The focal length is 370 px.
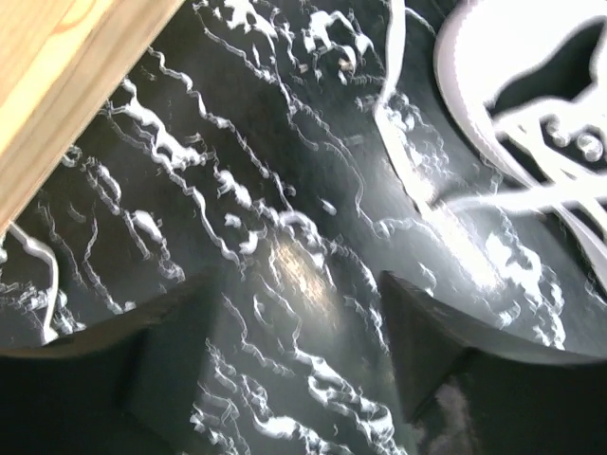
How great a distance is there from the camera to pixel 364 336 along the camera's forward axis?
275mm

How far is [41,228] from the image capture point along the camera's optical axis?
0.920 ft

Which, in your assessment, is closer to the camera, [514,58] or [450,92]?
[514,58]

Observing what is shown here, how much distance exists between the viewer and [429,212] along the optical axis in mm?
254

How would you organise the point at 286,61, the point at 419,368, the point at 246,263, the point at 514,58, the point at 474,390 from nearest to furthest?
the point at 474,390
the point at 419,368
the point at 514,58
the point at 286,61
the point at 246,263

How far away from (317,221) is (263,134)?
7.1 cm

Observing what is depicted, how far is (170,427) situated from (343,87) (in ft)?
0.715

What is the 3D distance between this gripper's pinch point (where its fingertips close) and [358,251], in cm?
12.1

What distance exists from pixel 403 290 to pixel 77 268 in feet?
0.873

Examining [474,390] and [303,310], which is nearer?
[474,390]

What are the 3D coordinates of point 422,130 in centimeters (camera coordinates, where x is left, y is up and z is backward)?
(-7.8, 6.7, -24.5)

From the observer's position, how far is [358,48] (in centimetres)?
23.9

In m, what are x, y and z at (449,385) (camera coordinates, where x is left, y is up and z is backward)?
(-0.028, -0.030, -0.071)

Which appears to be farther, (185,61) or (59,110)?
(185,61)

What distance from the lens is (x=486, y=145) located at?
0.220 meters

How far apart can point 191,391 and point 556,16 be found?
246 mm

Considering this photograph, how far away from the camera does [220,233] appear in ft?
0.883

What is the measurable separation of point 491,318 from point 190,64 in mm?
276

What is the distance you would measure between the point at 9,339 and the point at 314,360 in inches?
9.90

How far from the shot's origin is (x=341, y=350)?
27.8 cm

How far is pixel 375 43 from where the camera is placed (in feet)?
0.778

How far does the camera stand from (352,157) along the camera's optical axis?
0.825ft

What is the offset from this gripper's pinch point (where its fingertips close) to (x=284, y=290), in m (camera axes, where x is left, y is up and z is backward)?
(0.013, -0.025, -0.124)

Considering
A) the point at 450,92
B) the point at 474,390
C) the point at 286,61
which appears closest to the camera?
the point at 474,390

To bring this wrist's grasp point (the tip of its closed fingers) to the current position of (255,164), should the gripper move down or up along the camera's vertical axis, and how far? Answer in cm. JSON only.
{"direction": "up", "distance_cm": 6.6}

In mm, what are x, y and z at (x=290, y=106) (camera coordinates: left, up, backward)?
(10, 84, -249)

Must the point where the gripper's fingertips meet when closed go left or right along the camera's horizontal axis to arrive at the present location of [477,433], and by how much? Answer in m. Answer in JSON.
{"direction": "right", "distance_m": 0.033}
